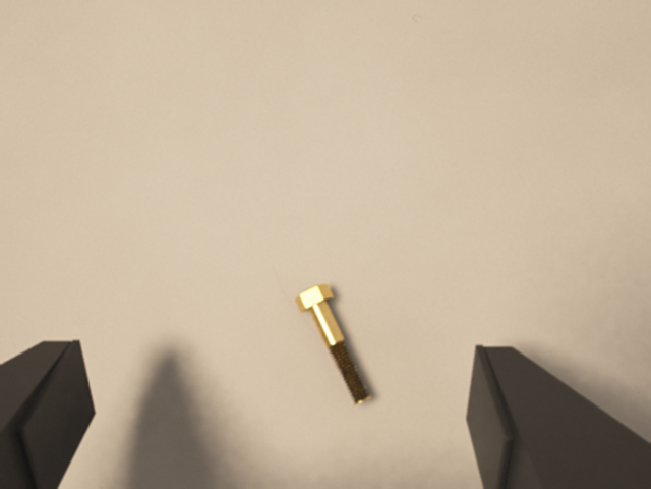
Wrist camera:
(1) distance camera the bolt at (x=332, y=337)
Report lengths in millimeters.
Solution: ~120 mm
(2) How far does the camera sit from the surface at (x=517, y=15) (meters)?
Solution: ~0.13 m
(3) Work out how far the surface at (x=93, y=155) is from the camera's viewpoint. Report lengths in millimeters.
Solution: ~140 mm
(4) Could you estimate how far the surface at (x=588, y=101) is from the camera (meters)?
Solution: ~0.13 m
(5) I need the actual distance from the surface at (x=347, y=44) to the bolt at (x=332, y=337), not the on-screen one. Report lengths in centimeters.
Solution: ~6 cm
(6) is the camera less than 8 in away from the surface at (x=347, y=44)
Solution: yes
